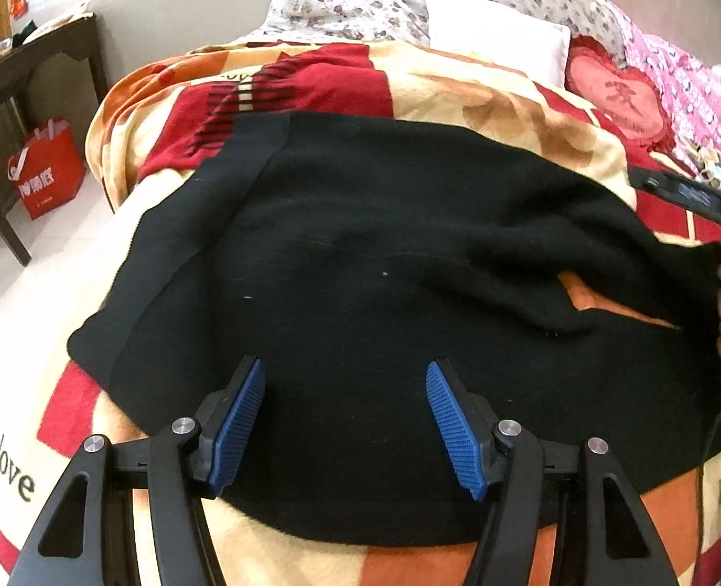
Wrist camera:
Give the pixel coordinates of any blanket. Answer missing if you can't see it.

(480, 96)

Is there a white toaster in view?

No.

